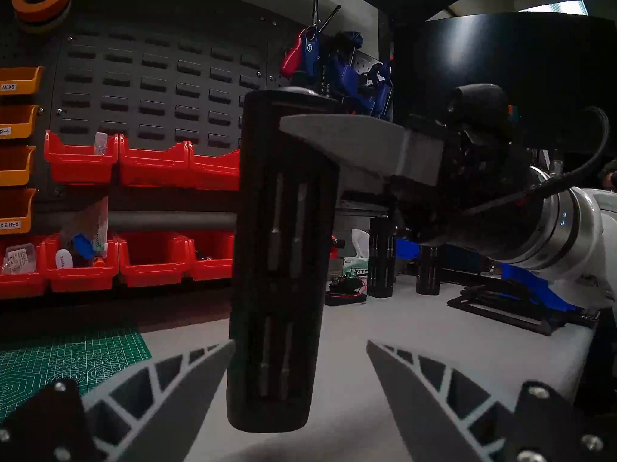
[request] The screwdriver near (275, 278) less wide than 3 cm? Return JSON.
[reply] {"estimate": false}
[request] Give the depth of the screwdriver near (275, 278) relative to the camera. Measure in cm. Return JSON.
[reply] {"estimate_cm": 16.3}
